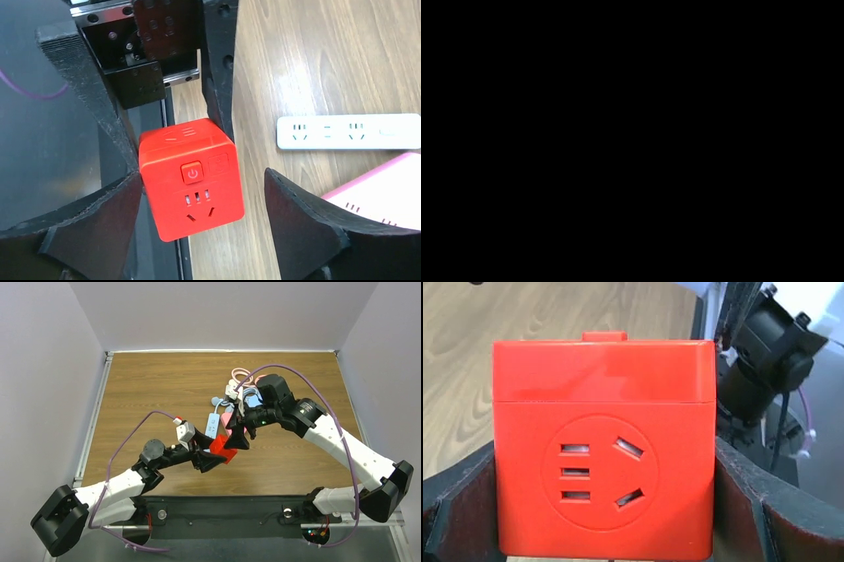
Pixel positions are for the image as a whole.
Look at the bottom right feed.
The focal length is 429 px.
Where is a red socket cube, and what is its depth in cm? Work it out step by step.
Location: (604, 444)
Edge pixels: (604, 333), (604, 558)
Size in the image = 558 - 333 = 225 px
True size ≈ 6.1 cm
Distance from the camera = focal length × true size / size in the image = 429 × 6.1 / 225 = 11.6 cm
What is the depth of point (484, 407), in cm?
39.5
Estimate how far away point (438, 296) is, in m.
0.48
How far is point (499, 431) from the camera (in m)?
0.12
